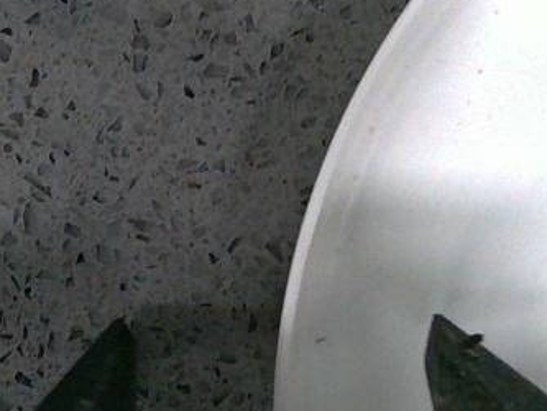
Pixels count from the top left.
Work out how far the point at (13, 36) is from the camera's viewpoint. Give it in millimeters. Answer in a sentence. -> Relative to the camera, the point at (13, 36) sits at a depth of 92 millimeters.
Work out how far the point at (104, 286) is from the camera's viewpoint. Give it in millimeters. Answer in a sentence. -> Relative to the camera, the point at (104, 286) sits at a depth of 97 millimeters.
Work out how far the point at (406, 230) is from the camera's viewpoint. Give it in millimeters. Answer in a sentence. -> Relative to the camera, the point at (406, 230) sits at a depth of 109 millimeters.
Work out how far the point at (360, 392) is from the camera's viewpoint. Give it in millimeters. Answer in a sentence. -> Relative to the camera, the point at (360, 392) sits at a depth of 108 millimeters.
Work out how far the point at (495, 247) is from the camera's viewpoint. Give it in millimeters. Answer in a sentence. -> Relative to the camera, the point at (495, 247) sits at a depth of 113 millimeters.
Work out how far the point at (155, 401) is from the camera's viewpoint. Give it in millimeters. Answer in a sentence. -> Relative to the camera, the point at (155, 401) sits at a depth of 100 millimeters.
